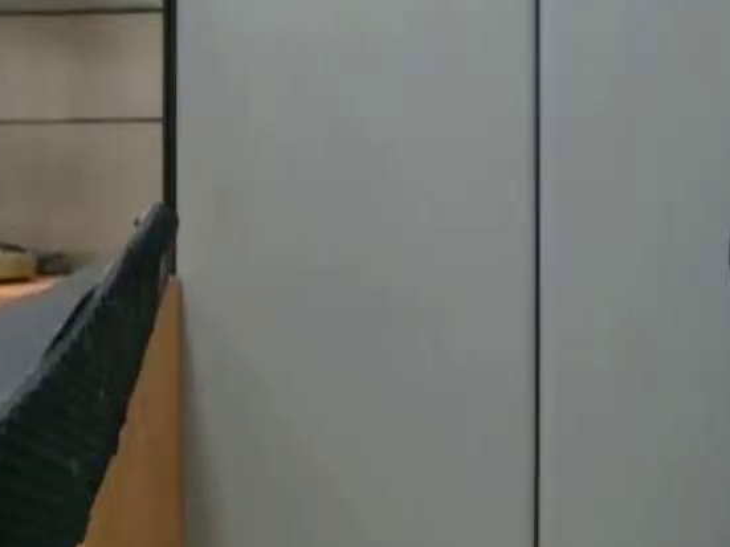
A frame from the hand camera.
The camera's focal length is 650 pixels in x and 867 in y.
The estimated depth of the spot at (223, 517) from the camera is 39.9 in.
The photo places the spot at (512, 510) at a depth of 38.0 in.
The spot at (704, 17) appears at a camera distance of 35.1 in.
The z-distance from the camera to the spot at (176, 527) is 39.3 in.
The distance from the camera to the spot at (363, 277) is 38.3 in.
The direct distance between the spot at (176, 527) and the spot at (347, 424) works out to 11.2 in.
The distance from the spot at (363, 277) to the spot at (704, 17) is 22.5 in.
